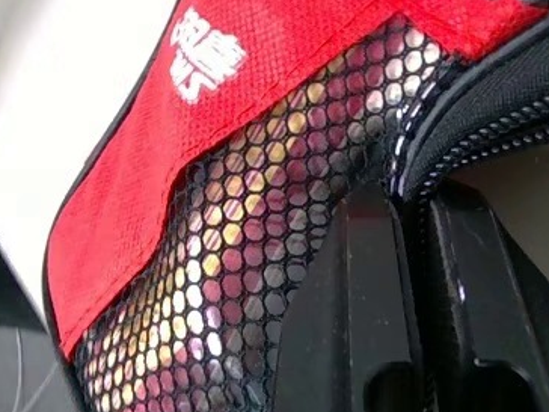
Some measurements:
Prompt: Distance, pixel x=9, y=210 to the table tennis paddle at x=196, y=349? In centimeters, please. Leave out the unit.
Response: 16.5

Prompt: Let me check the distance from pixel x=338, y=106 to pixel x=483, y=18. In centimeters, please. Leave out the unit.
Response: 2.6

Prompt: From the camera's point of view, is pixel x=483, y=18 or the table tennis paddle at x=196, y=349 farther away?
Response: table tennis paddle at x=196, y=349

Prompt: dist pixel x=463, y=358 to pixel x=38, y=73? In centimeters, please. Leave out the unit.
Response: 24.1

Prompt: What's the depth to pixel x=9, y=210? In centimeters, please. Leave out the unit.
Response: 24.7

